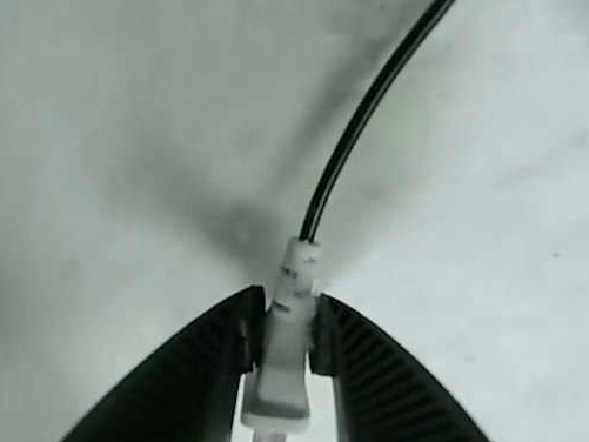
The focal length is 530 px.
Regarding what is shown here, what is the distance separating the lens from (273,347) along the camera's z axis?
0.12 m

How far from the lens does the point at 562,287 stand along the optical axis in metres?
0.12

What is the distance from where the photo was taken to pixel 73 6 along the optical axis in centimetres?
10.5

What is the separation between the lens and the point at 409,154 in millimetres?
114

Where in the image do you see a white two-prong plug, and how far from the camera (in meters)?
[279, 365], 0.116 meters

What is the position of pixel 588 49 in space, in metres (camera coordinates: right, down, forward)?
(0.058, -0.034, 0.104)

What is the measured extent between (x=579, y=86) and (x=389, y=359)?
0.220 feet

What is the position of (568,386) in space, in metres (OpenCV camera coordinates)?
(0.073, 0.044, 0.137)

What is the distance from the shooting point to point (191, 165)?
0.12 metres

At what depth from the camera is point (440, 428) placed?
8.6cm

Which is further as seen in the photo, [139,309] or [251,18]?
[139,309]

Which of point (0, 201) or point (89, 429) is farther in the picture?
point (0, 201)

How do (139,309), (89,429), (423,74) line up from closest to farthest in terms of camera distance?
(89,429) → (423,74) → (139,309)

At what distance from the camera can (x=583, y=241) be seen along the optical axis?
4.73 inches

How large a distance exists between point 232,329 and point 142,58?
0.189 feet

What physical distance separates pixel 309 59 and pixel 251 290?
5.3cm

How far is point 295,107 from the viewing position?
0.363ft

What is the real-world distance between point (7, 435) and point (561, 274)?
0.505ft
